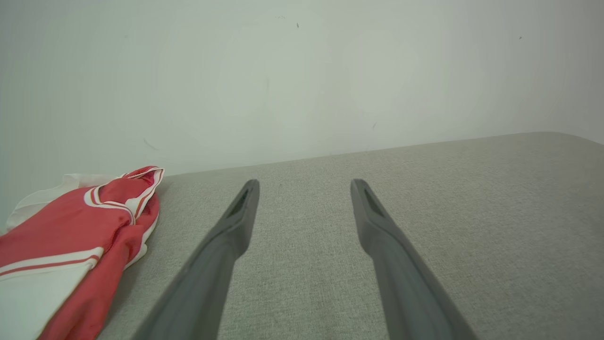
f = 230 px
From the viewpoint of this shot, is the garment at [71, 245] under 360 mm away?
Yes
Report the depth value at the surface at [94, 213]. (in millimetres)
244 mm
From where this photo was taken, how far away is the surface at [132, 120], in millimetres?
538 mm
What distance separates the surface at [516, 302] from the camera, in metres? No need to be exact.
0.18 m
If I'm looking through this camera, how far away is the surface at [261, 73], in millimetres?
527 mm
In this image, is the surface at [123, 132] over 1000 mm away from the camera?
No
